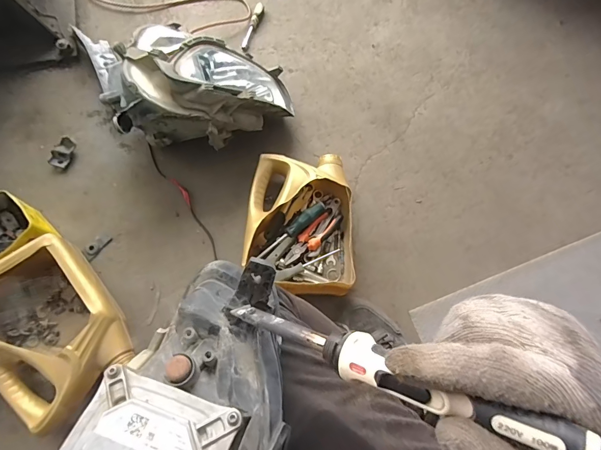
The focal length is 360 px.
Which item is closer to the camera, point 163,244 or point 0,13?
point 163,244

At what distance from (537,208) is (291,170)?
56.2cm

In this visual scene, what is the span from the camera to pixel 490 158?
0.860 meters

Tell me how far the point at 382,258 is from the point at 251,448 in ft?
1.858

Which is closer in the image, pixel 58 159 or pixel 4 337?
pixel 4 337

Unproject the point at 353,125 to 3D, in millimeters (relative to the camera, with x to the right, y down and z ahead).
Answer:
(130, -242, 882)

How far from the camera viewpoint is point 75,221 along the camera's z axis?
2.491ft

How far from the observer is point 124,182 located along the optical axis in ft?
2.639

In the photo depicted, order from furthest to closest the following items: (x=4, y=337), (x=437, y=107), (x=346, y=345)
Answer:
(x=437, y=107) > (x=4, y=337) > (x=346, y=345)

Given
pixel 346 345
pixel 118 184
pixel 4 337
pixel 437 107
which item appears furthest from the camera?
pixel 437 107

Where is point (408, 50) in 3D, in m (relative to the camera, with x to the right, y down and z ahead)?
(0.292, -0.470, 0.971)

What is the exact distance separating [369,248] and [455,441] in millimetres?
605

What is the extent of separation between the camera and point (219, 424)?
23.2 cm

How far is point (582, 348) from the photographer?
0.569 feet

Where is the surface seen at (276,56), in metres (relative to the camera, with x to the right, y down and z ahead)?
(-0.063, -0.447, 0.954)

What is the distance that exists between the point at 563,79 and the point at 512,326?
3.487 feet

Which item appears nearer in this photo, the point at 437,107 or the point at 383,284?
the point at 383,284

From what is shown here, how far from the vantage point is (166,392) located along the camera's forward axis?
242mm

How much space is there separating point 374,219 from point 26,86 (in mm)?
900

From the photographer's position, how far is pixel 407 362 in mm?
179

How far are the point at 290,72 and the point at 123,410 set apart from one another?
0.867 meters

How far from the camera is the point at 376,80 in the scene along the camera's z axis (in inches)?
36.49

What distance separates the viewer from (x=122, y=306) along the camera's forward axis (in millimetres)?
706
